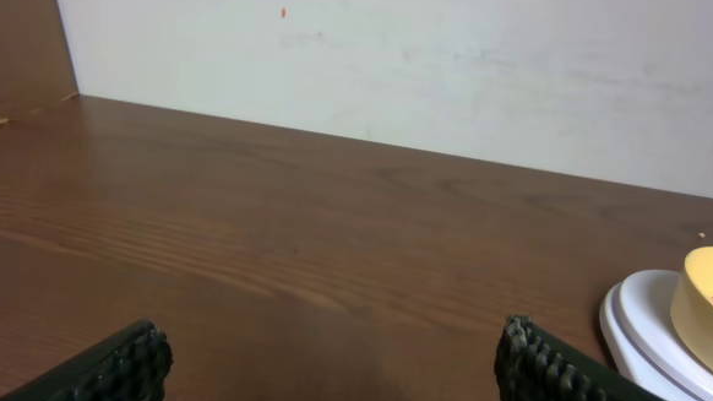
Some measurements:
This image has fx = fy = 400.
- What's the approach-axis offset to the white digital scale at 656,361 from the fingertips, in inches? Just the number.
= 4.9
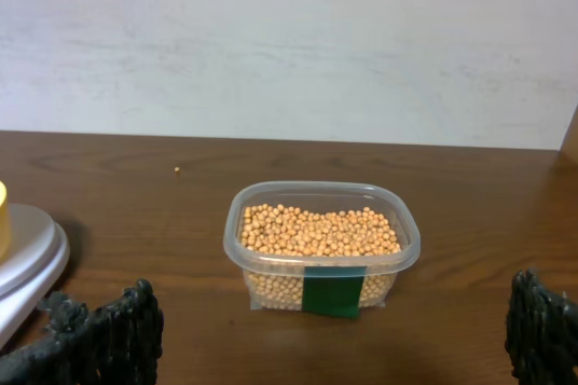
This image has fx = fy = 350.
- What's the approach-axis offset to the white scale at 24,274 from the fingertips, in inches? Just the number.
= 5.6
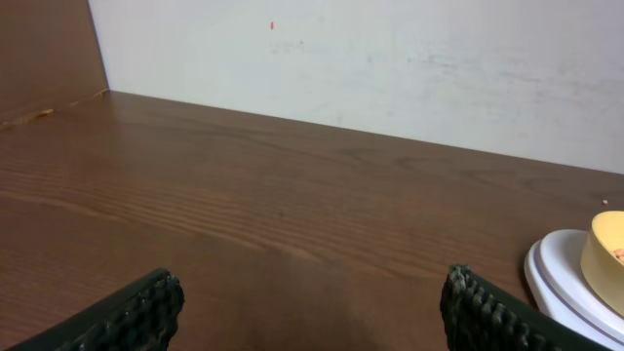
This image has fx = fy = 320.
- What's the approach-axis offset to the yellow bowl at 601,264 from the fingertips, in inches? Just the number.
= 5.1
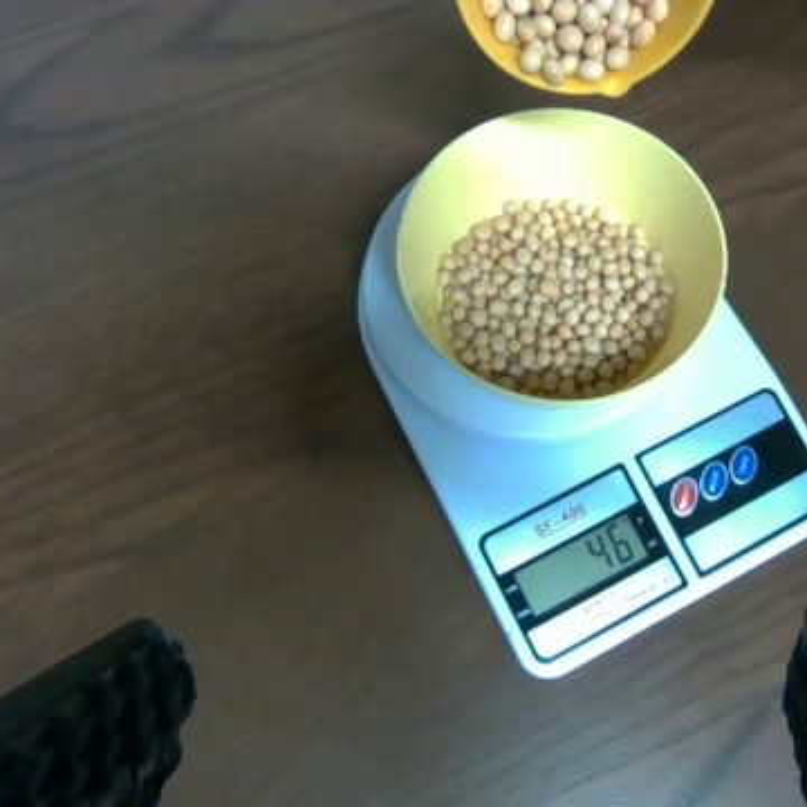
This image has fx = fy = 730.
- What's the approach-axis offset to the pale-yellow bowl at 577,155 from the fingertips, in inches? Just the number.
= 9.3
